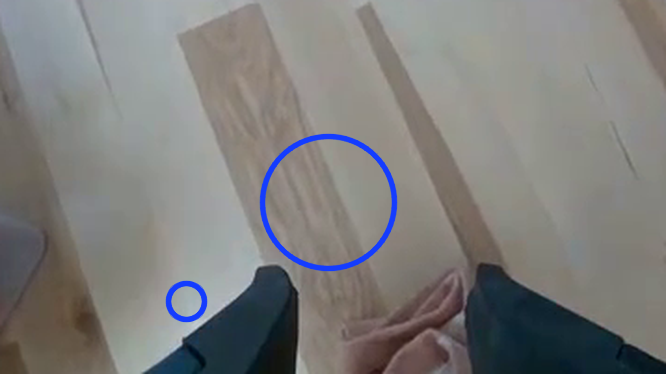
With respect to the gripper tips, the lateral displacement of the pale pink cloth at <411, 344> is 1.0 inches to the right.
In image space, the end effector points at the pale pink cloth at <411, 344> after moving down.
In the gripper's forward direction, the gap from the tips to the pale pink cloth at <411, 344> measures 4.2 inches.
